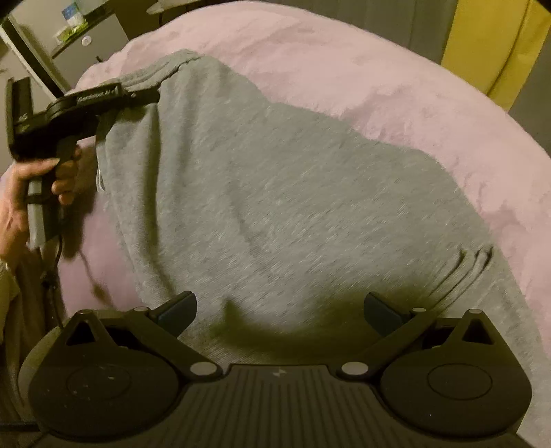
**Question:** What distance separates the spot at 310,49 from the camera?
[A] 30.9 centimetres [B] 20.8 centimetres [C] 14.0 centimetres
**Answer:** [A]

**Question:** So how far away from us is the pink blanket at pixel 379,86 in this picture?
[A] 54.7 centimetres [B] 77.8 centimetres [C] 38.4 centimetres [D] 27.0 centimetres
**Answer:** [D]

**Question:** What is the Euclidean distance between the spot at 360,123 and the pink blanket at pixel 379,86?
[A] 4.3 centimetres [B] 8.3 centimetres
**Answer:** [B]

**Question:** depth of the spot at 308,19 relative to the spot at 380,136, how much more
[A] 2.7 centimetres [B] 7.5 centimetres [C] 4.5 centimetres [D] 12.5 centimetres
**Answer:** [D]

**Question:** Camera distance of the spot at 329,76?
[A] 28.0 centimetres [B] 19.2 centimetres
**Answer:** [A]

